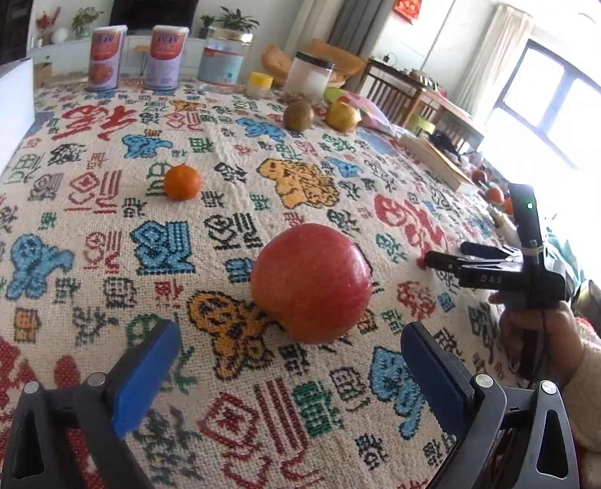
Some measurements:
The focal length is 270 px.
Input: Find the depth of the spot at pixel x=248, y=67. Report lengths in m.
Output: 2.381 metres, roughly.
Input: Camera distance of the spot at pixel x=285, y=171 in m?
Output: That's 0.293 metres.
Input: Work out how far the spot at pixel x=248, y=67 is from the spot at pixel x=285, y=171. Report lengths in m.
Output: It's about 2.808 metres.
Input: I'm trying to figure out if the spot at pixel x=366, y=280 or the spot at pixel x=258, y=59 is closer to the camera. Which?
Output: The spot at pixel x=366, y=280 sits closer.
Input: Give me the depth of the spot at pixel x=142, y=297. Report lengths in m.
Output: I'd estimate 0.137 metres.
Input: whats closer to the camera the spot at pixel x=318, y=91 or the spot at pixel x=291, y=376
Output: The spot at pixel x=291, y=376, it seems.
